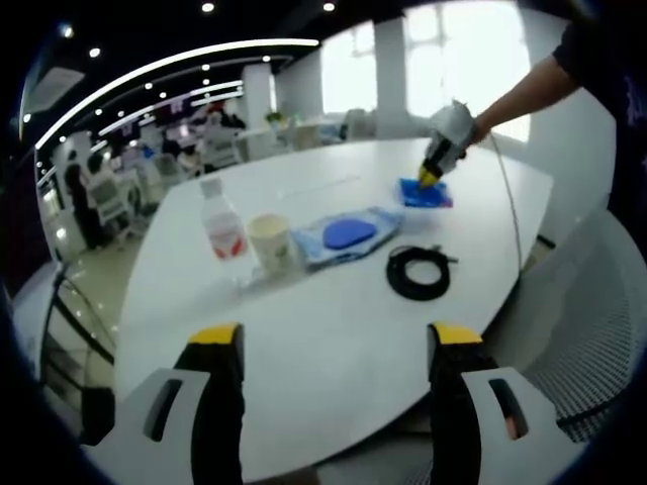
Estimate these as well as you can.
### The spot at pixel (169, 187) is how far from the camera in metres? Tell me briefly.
Approximately 1.967 m.

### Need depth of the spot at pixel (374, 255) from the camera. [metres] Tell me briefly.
Approximately 0.373 m.

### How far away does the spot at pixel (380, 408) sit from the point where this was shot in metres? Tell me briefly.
About 0.163 m.

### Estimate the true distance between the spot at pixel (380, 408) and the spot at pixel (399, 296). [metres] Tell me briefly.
They're about 0.164 m apart.

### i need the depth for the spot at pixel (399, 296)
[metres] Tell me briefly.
About 0.292 m.

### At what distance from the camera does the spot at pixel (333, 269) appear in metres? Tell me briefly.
The camera is 0.349 m from the spot at pixel (333, 269).

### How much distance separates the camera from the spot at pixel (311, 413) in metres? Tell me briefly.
Roughly 0.162 m from the viewpoint.

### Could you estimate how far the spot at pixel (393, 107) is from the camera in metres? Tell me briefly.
The camera is 2.686 m from the spot at pixel (393, 107).

